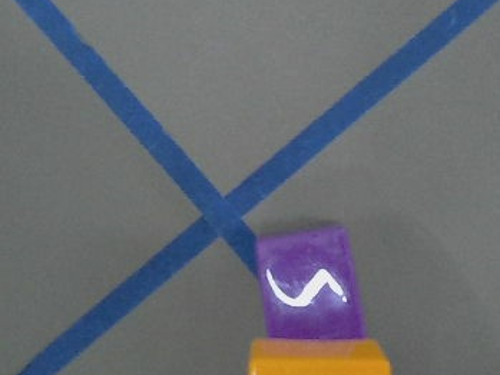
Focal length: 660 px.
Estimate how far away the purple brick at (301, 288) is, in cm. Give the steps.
Real size ≈ 3.0 cm
Edge pixels: (263, 295), (355, 279)
Apparent size = √((355 − 263)² + (295 − 279)²) = 93 px
Depth = focal length × real size / apparent size = 660 × 3.0 / 93 = 21.3 cm
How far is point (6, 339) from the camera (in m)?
0.24
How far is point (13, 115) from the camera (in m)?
0.24
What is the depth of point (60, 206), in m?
0.24
